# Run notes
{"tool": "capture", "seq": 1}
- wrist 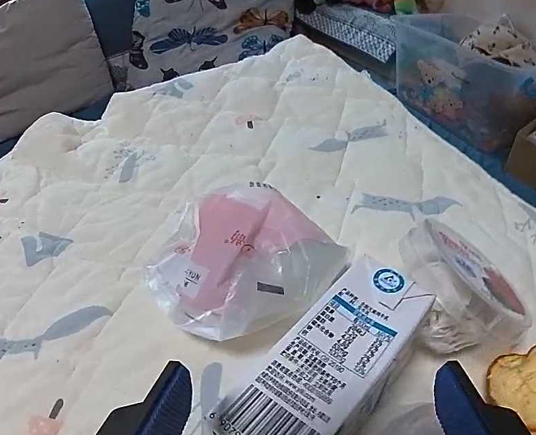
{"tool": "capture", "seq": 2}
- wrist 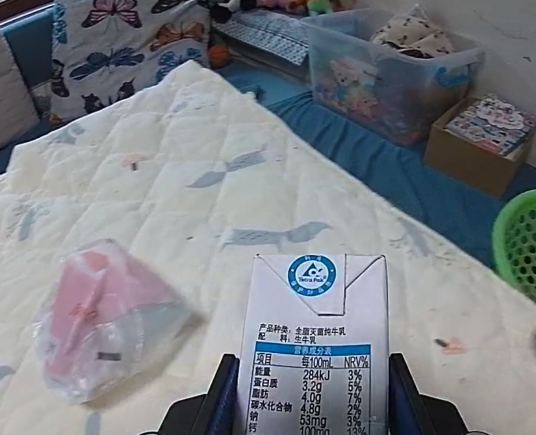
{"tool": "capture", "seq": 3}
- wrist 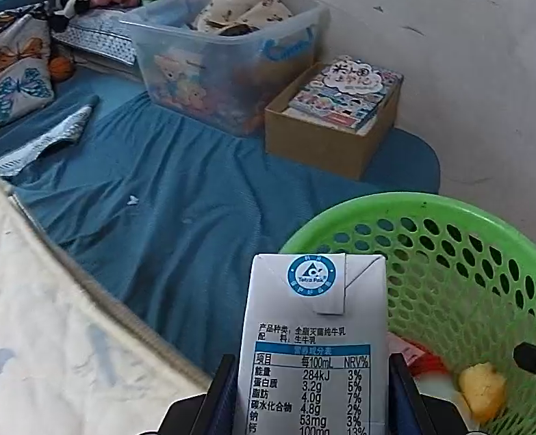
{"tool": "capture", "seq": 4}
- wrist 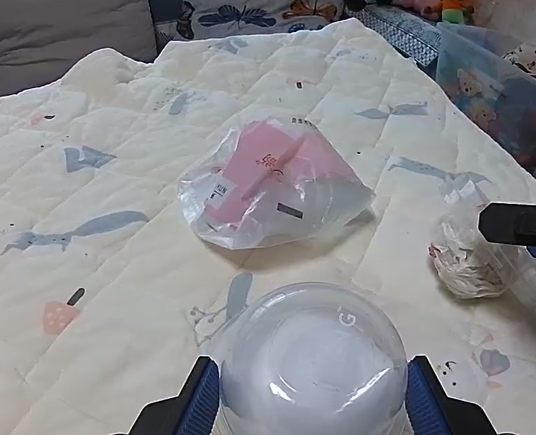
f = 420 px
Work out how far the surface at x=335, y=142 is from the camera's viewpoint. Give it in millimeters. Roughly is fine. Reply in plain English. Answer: The camera's distance to the surface at x=335, y=142 comes out to 354 mm.
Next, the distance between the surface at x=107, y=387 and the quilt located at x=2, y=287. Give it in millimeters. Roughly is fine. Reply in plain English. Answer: In the real scene, the surface at x=107, y=387 and the quilt located at x=2, y=287 are separated by 105 mm, point to point.
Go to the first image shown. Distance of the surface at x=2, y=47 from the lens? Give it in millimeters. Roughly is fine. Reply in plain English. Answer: The distance from the camera to the surface at x=2, y=47 is 1095 mm.
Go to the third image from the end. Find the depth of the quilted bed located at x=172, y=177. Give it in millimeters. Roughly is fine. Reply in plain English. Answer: The quilted bed located at x=172, y=177 sits 413 mm from the camera.
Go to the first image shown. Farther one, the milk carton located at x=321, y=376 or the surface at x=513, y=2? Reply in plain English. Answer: Given the milk carton located at x=321, y=376 and the surface at x=513, y=2, the farther one from the lens is the surface at x=513, y=2.
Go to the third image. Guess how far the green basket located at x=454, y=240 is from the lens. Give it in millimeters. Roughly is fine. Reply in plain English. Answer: The depth at the green basket located at x=454, y=240 is 378 mm.
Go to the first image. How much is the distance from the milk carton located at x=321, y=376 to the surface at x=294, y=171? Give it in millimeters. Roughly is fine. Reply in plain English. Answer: The straight-line distance between the milk carton located at x=321, y=376 and the surface at x=294, y=171 is 236 mm.
